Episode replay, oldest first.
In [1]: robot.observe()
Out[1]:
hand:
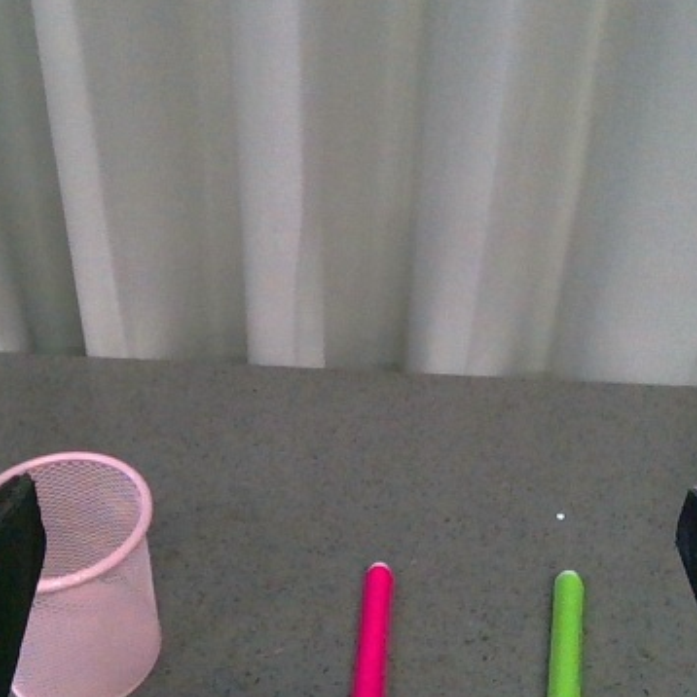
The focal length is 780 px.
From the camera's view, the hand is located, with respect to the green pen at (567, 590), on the left.
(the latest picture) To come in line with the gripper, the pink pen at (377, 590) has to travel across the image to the left.
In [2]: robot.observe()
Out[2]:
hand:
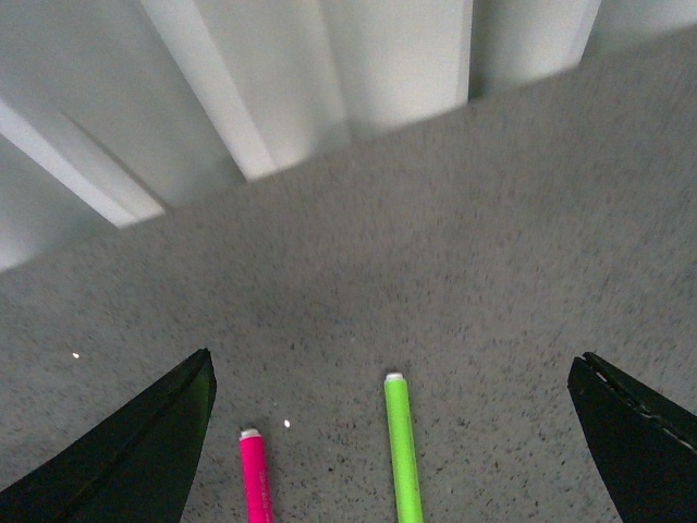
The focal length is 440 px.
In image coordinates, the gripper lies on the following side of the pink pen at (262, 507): right.
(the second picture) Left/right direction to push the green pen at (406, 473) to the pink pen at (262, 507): left.
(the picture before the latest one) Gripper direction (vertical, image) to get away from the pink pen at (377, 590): up.
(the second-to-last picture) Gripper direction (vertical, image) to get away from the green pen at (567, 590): up.
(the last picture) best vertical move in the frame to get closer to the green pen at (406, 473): down
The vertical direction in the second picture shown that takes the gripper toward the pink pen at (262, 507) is down.
